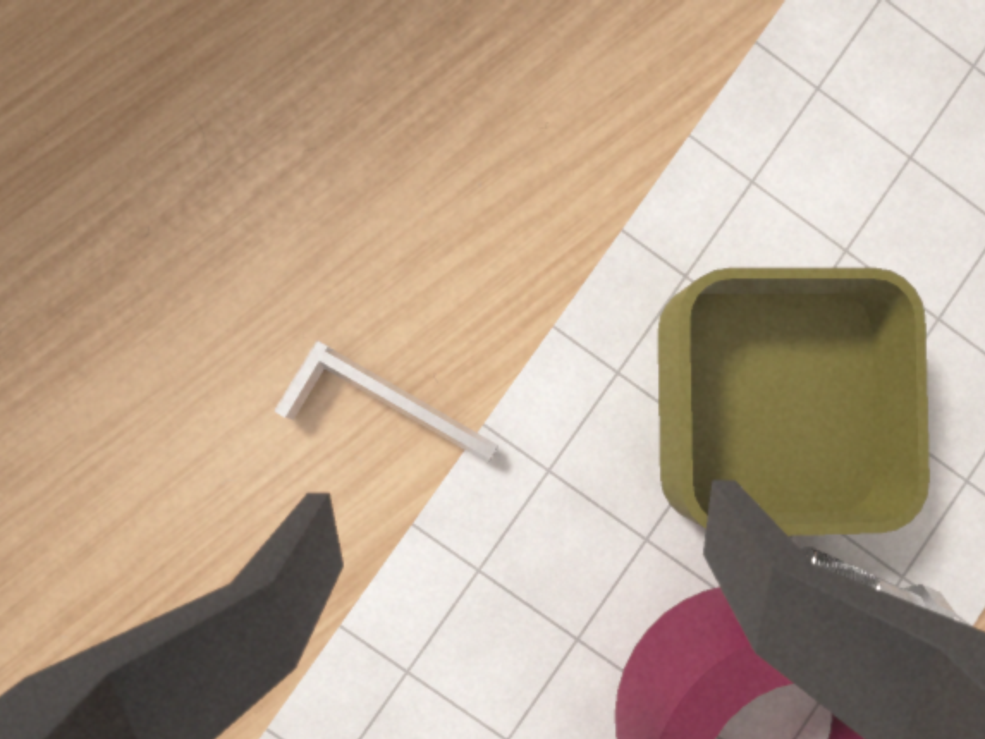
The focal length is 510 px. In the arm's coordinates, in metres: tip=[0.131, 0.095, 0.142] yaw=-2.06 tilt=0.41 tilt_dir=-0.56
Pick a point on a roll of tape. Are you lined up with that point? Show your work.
Roll of tape: pixel (697, 698)
Spot straight below the gripper: (512, 468)
Offset right in the picture ≈ 0.057 m
Offset up in the picture ≈ -0.071 m
Picture right, in the arm's axes = (cos(yaw), sin(yaw)) = (cos(-2.06), sin(-2.06)) = (-0.470, -0.883)
Picture up, in the arm's axes = (-sin(yaw), cos(yaw)) = (0.883, -0.470)
Move = offset right · picture right + offset up · picture up = 0.057 · (-0.470, -0.883) + (-0.071) · (0.883, -0.470) = (-0.089, -0.017) m
Target = tip + move = (0.131, 0.095) + (-0.089, -0.017) = (0.042, 0.078) m
Distance to move = √((-0.089)² + (-0.017)²) = 0.091 m
Lined up (within 0.02 m)? 0.091 ≥ 0.02, so no
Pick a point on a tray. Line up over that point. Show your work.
Tray: pixel (796, 397)
Spot straight below the gripper: (512, 468)
Offset right in the picture ≈ 0.120 m
Offset up in the picture ≈ 0.026 m
Picture right, in the arm's axes = (cos(yaw), sin(yaw)) = (cos(-2.06), sin(-2.06)) = (-0.470, -0.883)
Picture up, in the arm's axes = (-sin(yaw), cos(yaw)) = (0.883, -0.470)
Move = offset right · picture right + offset up · picture up = 0.120 · (-0.470, -0.883) + 0.026 · (0.883, -0.470) = (-0.033, -0.118) m
Target = tip + move = (0.131, 0.095) + (-0.033, -0.118) = (0.098, -0.023) m
Distance to move = √((-0.033)² + (-0.118)²) = 0.123 m
Lined up to begin with (within 0.02 m)? 0.123 ≥ 0.02, so no
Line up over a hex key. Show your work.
Hex key: pixel (380, 392)
Spot straight below the gripper: (512, 468)
Offset right in the picture ≈ -0.052 m
Offset up in the picture ≈ 0.032 m
Picture right, in the arm's axes = (cos(yaw), sin(yaw)) = (cos(-2.06), sin(-2.06)) = (-0.470, -0.883)
Picture up, in the arm's axes = (-sin(yaw), cos(yaw)) = (0.883, -0.470)
Move = offset right · picture right + offset up · picture up = -0.052 · (-0.470, -0.883) + 0.032 · (0.883, -0.470) = (0.053, 0.031) m
Target = tip + move = (0.131, 0.095) + (0.053, 0.031) = (0.184, 0.126) m
Distance to move = √(0.053² + 0.031²) = 0.061 m
Lined up to begin with (within 0.02 m)? 0.061 ≥ 0.02, so no
